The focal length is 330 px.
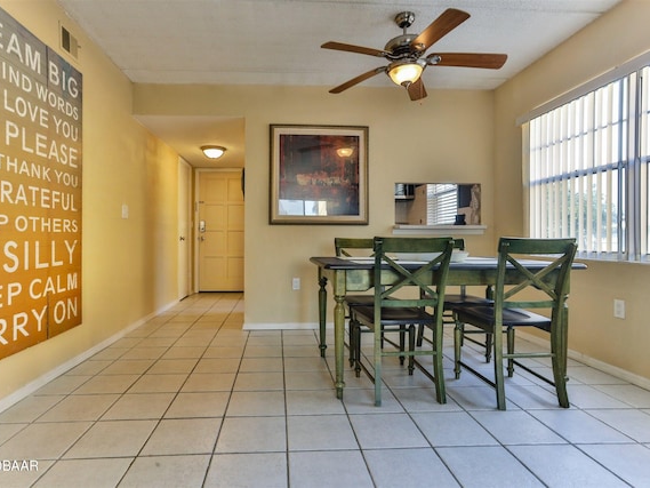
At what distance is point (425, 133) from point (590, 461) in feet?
9.57

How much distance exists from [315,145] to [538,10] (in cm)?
194

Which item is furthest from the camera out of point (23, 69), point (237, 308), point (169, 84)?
point (237, 308)

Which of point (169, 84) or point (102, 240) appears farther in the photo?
point (169, 84)

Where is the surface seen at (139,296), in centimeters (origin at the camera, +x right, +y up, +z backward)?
(-191, -54, -335)

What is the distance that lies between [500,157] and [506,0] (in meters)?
1.53

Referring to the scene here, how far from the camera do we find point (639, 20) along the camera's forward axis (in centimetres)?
211

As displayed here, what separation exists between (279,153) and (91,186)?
63.9 inches

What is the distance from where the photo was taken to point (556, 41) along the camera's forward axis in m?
2.67

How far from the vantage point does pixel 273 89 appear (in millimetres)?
3281

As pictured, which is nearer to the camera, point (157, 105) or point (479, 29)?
point (479, 29)

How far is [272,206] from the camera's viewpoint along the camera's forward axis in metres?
3.29

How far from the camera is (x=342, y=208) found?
11.1 ft

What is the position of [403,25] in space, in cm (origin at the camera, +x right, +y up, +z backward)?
(55, 153, -236)

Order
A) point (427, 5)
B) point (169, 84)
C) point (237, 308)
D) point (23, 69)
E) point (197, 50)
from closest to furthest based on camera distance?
point (23, 69), point (427, 5), point (197, 50), point (169, 84), point (237, 308)

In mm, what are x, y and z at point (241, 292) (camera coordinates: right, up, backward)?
(-1427, -816, -5610)

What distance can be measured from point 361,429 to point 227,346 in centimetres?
152

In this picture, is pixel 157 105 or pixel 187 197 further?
pixel 187 197

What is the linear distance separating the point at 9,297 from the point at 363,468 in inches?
75.5

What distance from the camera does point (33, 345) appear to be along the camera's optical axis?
186cm

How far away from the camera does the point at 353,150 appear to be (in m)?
3.39

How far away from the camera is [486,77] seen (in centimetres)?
324

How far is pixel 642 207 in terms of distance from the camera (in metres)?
2.08
